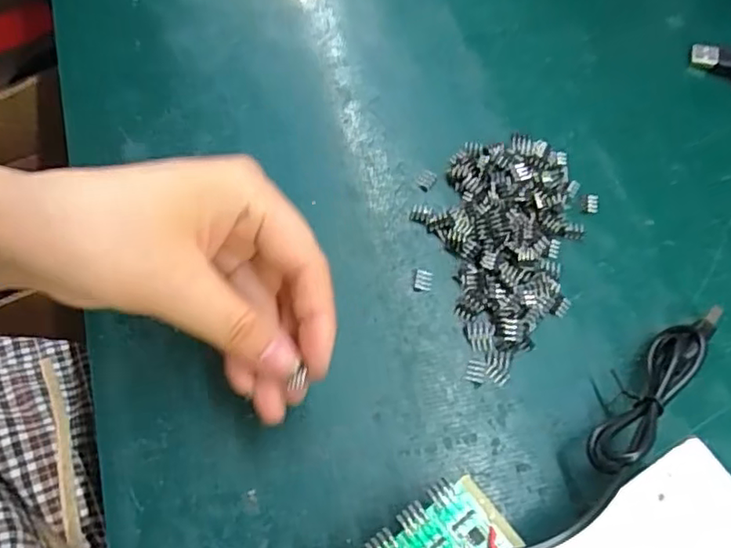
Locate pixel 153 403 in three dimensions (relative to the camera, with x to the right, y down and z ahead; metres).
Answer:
(-0.088, 0.054, 0.242)

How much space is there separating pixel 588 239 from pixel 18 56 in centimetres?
96.6

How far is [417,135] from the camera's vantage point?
306 mm

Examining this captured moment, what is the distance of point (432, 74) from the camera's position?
1.059ft

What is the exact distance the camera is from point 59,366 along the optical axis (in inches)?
14.88

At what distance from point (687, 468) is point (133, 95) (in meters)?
0.296

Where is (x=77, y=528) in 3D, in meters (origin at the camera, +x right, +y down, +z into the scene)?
(-0.158, 0.140, 0.319)

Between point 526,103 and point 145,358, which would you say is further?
point 526,103

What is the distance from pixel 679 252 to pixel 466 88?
0.134m

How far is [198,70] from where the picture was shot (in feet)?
1.014

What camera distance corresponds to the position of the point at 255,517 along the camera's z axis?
9.06 inches

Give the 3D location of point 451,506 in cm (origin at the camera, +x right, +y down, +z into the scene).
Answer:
(2.9, 7.9, 20.4)

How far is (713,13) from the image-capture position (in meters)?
0.363

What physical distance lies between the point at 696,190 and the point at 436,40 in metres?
0.156

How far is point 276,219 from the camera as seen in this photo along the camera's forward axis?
20.4 cm

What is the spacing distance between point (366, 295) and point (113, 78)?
176mm

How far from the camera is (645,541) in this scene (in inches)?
8.19

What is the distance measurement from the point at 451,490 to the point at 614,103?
0.233m

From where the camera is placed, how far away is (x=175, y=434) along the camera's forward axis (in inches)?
9.40

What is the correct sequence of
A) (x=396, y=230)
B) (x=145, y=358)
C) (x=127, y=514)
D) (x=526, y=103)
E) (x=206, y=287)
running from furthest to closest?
(x=526, y=103) → (x=396, y=230) → (x=145, y=358) → (x=127, y=514) → (x=206, y=287)

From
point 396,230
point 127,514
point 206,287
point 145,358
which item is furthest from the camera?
point 396,230

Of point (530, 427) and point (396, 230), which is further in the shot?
point (396, 230)

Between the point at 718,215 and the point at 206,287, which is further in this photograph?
the point at 718,215
